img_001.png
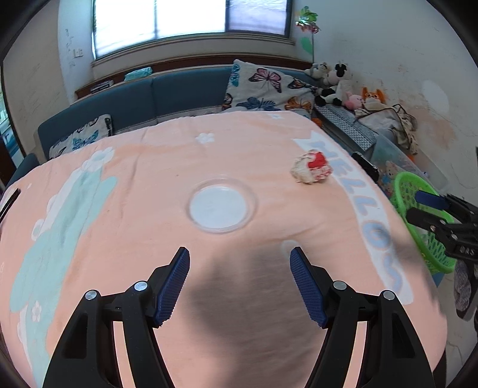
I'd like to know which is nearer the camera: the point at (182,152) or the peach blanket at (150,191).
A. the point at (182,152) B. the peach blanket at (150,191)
B. the peach blanket at (150,191)
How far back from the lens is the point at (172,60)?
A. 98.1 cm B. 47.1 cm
A. 98.1 cm
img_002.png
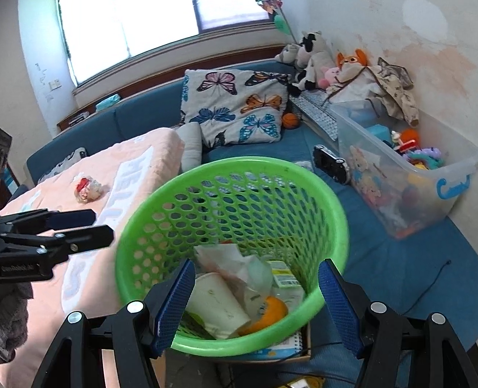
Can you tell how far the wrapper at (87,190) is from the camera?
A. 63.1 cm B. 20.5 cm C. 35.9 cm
C. 35.9 cm
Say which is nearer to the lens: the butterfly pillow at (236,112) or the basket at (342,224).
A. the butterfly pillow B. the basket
B. the basket
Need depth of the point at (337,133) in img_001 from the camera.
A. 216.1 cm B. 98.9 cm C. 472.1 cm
B. 98.9 cm
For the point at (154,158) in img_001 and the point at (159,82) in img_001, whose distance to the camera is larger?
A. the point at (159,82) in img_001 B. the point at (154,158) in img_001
A. the point at (159,82) in img_001
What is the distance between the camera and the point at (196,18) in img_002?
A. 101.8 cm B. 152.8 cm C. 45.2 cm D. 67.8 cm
B. 152.8 cm
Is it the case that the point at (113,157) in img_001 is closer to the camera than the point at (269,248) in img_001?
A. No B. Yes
A. No
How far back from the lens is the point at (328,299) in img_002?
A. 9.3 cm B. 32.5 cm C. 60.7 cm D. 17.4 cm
A. 9.3 cm
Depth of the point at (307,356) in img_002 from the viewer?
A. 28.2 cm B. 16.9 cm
A. 28.2 cm
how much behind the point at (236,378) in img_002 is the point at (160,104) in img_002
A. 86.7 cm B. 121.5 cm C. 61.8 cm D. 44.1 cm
A. 86.7 cm
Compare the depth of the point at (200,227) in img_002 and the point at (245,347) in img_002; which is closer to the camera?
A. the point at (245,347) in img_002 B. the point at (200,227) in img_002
A. the point at (245,347) in img_002
